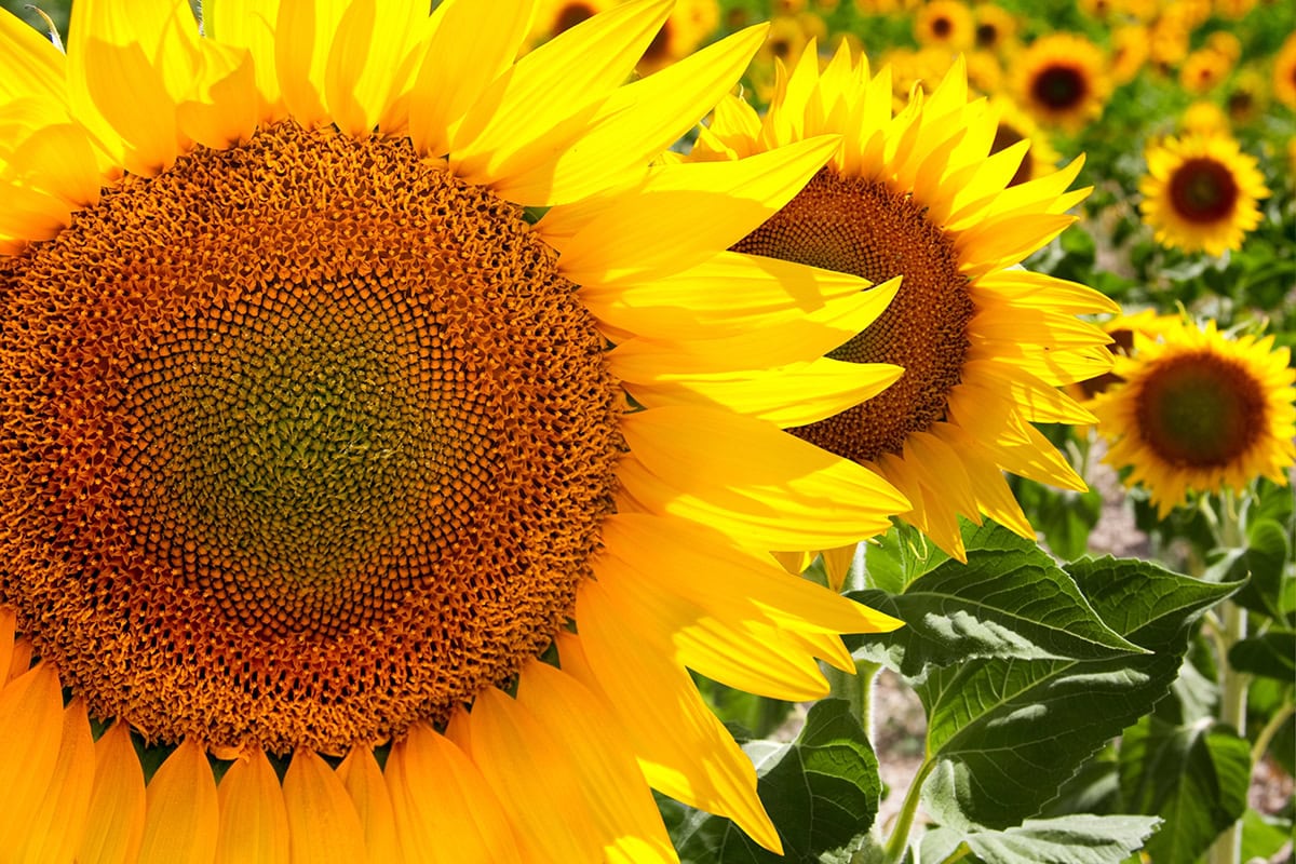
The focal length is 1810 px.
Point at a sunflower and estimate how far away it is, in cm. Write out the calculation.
Pixel: (945, 291)
Opposite edges: (836, 53), (1030, 535)
Apparent size = √((1030 − 836)² + (535 − 53)²) = 520 px
Real size ≈ 23.4 cm
Distance = focal length × real size ÷ apparent size = 1810 × 23.4 ÷ 520 = 81.5 cm
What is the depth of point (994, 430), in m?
0.814
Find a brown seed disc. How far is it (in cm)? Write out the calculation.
Pixel: (905, 324)
Opposite edges: (832, 171), (918, 430)
Apparent size = √((918 − 832)² + (430 − 171)²) = 273 px
Real size ≈ 12.3 cm
Distance = focal length × real size ÷ apparent size = 1810 × 12.3 ÷ 273 = 81.5 cm
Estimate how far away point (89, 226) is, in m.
0.673
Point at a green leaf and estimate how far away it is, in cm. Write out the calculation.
Pixel: (1055, 699)
Opposite edges: (928, 805), (1233, 584)
Apparent size = √((1233 − 928)² + (805 − 584)²) = 377 px
Real size ≈ 17.7 cm
Distance = focal length × real size ÷ apparent size = 1810 × 17.7 ÷ 377 = 85.0 cm
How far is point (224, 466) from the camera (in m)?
0.680
